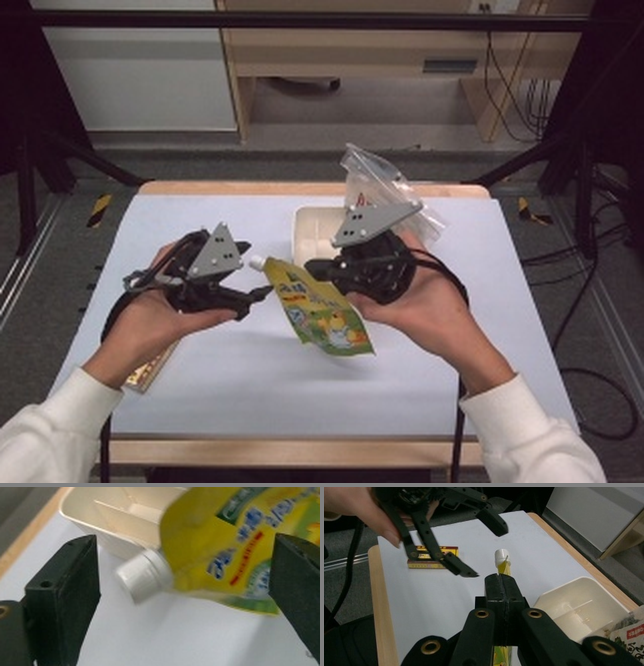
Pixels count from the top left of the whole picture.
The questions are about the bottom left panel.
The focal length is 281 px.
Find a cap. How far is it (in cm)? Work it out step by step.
Pixel: (141, 575)
Endpoints: (124, 589), (167, 563)
Apparent size = √((167 − 124)² + (589 − 563)²) = 50 px
Physical size ≈ 2.2 cm
Distance from the camera = focal length × physical size ÷ apparent size = 281 × 2.2 ÷ 50 = 12.4 cm
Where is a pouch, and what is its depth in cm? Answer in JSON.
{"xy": [281, 499], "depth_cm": 15.3}
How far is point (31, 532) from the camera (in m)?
0.464
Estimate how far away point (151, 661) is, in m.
0.274
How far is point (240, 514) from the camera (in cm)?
14.3
